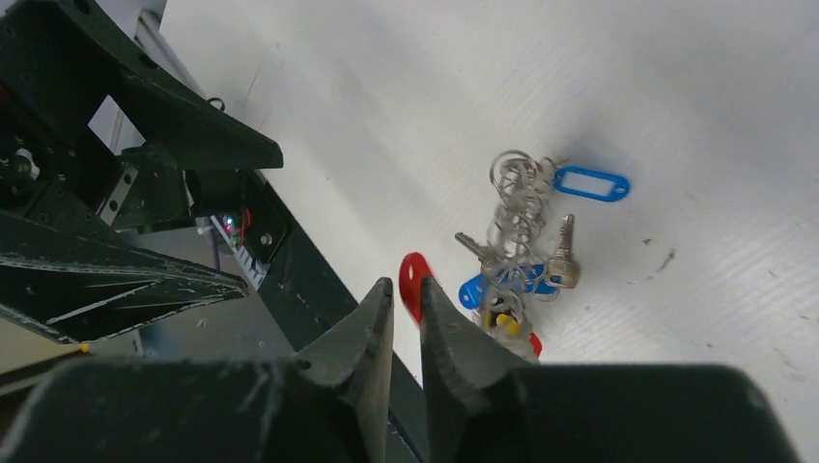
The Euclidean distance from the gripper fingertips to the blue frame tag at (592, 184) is 7.3 in.
